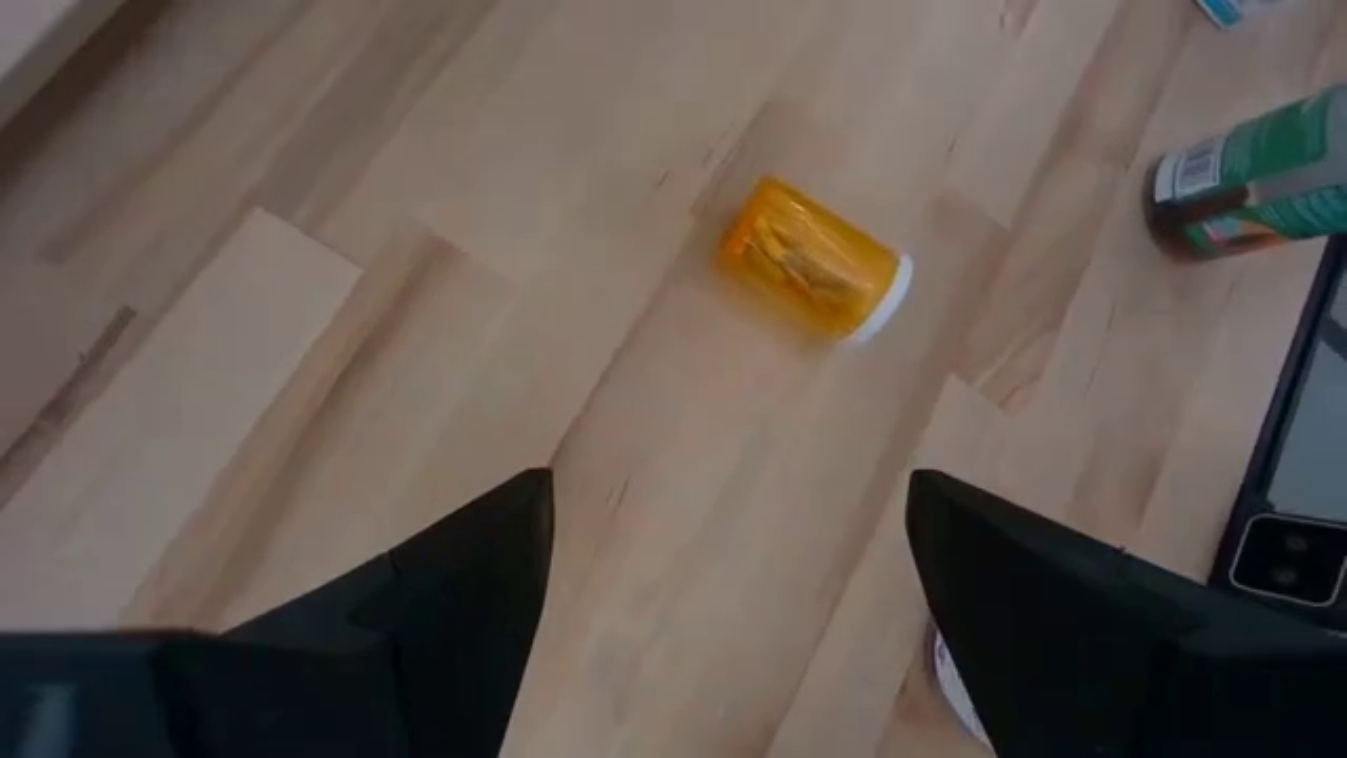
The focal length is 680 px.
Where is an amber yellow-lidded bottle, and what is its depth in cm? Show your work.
Pixel: (796, 253)
Edges: (739, 219), (892, 311)
Size in pixels = sqrt((892 - 739)**2 + (311 - 219)**2) = 179 px
Actual size ~ 6.9 cm
Depth = focal length * actual size / size in pixels = 680 * 6.9 / 179 = 26.2 cm
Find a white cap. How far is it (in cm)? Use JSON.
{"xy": [899, 285], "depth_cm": 26.0}
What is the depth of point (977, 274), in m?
0.328
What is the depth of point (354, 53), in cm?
24.8
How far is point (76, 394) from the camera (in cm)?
21.6
